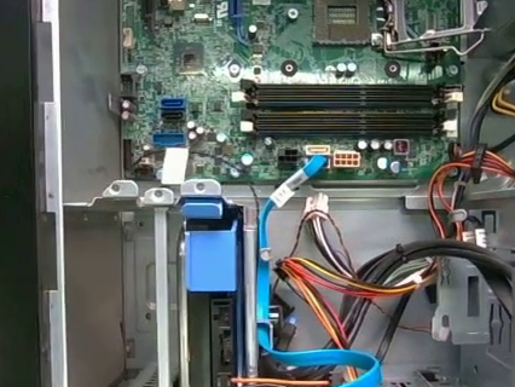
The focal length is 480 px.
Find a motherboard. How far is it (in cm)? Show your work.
Pixel: (260, 62)
Edge pixels: (122, 59), (461, 59)
Apparent size = 461 - 122 = 339 px
Real size ~ 24.9 cm
Distance = focal length * real size / apparent size = 480 * 24.9 / 339 = 35.3 cm
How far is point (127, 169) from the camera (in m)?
0.35
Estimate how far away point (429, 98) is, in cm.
34.7
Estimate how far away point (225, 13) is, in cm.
34.9
